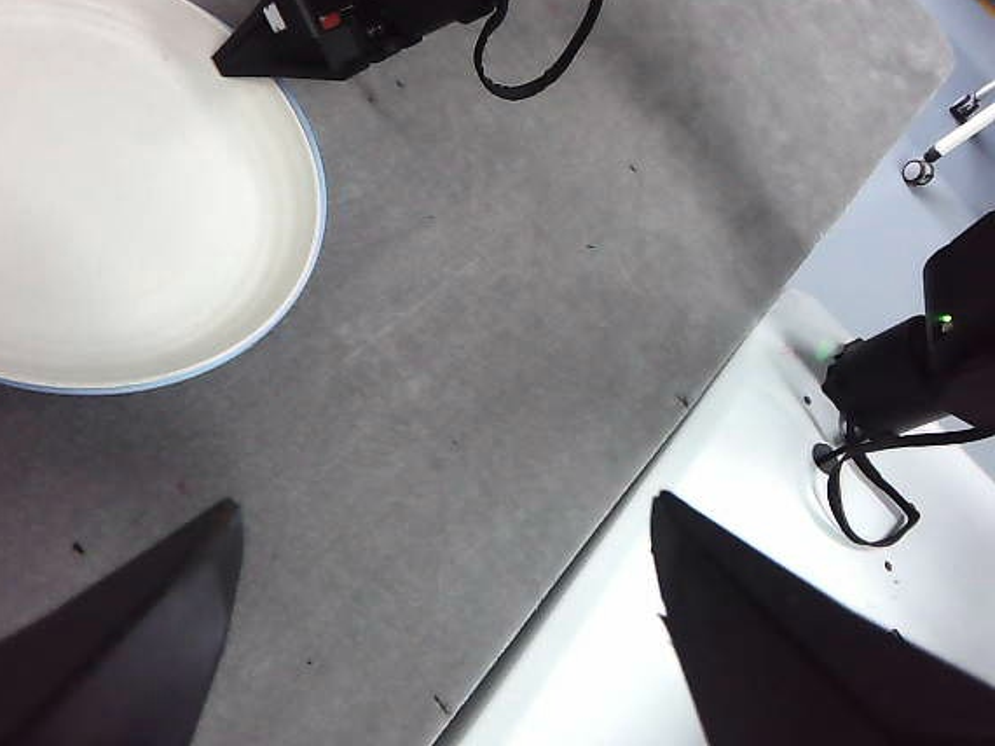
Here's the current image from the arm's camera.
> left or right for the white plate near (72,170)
The white plate near (72,170)? left.
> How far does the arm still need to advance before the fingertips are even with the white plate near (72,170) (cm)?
Estimated 22.5 cm.
